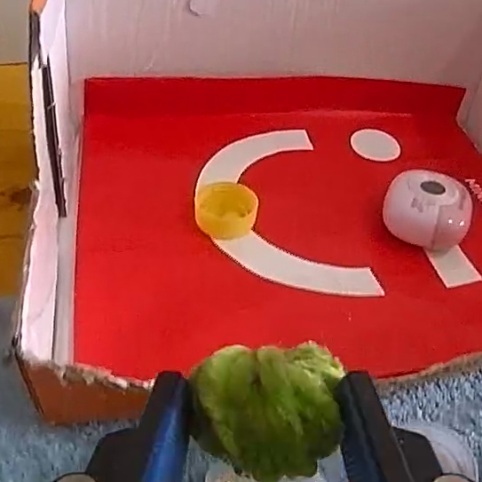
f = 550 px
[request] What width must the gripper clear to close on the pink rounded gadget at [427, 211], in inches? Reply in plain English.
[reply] The estimated width of the pink rounded gadget at [427, 211] is 1.8 in.
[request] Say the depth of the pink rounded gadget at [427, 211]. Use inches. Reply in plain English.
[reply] The pink rounded gadget at [427, 211] is at a depth of 10.1 in.
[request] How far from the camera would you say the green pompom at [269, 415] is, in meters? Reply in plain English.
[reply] The distance from the camera to the green pompom at [269, 415] is 0.104 m.
